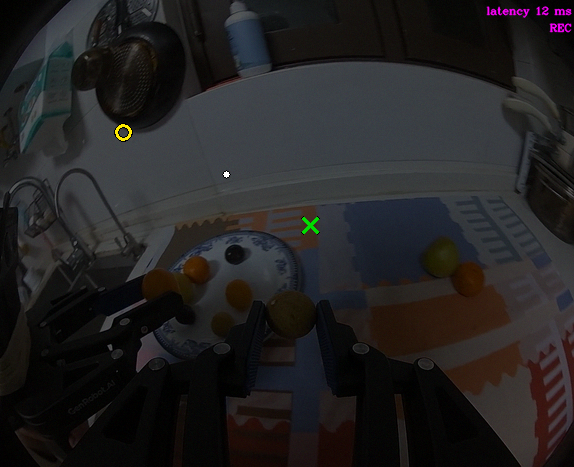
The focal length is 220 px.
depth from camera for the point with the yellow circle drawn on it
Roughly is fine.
32 cm
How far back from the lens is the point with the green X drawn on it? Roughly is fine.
35 cm
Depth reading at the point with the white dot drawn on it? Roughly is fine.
39 cm
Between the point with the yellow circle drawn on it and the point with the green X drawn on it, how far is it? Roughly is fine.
43 cm
